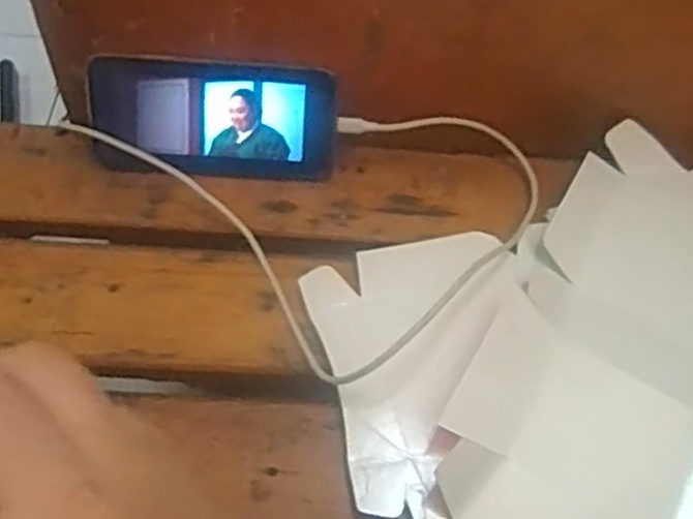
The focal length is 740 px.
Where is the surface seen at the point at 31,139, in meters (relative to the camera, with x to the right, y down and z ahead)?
(-0.229, -0.087, 0.535)

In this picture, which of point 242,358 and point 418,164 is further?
point 418,164

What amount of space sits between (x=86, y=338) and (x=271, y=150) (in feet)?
0.592

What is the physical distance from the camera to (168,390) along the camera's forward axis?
1.442ft

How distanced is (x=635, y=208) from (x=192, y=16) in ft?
1.074

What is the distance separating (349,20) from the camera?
1.546 feet

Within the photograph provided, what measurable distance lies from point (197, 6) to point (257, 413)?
253 mm

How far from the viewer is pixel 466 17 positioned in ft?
1.530

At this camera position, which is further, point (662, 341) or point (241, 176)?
point (241, 176)

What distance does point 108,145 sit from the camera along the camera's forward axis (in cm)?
51.8

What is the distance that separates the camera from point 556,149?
0.548 metres

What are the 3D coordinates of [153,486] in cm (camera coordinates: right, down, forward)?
(-5.3, 6.3, 20.4)

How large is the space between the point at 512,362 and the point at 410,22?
223mm

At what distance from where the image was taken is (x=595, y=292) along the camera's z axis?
483 millimetres

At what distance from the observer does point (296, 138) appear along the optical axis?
520 mm

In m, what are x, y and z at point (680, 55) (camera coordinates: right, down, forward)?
(0.222, -0.136, 0.490)

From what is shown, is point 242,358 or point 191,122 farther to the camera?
point 191,122

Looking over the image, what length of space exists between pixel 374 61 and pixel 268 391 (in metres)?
0.227

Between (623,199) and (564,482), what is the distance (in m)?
0.215

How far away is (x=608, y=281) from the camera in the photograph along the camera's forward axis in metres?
0.490

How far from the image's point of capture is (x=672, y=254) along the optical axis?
1.655ft
